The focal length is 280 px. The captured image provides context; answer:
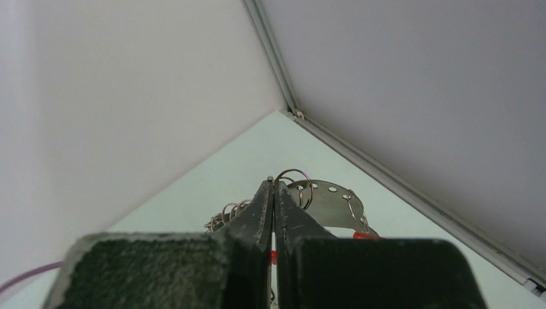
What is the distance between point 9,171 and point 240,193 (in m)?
0.474

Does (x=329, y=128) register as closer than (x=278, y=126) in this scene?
Yes

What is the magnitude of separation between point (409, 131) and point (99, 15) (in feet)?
1.980

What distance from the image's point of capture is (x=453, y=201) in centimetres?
46.1

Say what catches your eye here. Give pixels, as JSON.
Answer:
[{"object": "keyring", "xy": [325, 201]}]

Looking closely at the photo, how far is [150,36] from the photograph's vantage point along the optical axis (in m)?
0.575

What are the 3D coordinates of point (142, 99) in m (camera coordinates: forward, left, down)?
(0.624, 0.301, -0.127)

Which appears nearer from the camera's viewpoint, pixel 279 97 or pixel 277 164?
pixel 277 164

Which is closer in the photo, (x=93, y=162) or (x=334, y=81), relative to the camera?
(x=334, y=81)

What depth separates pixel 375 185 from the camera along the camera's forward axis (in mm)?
530

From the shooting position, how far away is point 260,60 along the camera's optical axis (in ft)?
2.377

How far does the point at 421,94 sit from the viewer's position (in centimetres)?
39.2

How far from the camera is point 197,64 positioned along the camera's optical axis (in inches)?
25.60

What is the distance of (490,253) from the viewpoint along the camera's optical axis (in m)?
0.401

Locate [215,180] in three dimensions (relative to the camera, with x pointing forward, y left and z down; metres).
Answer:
(0.698, 0.151, 0.063)

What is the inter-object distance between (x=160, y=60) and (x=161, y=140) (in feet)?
0.635

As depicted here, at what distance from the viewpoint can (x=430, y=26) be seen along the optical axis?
318 millimetres

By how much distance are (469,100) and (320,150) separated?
13.44 inches
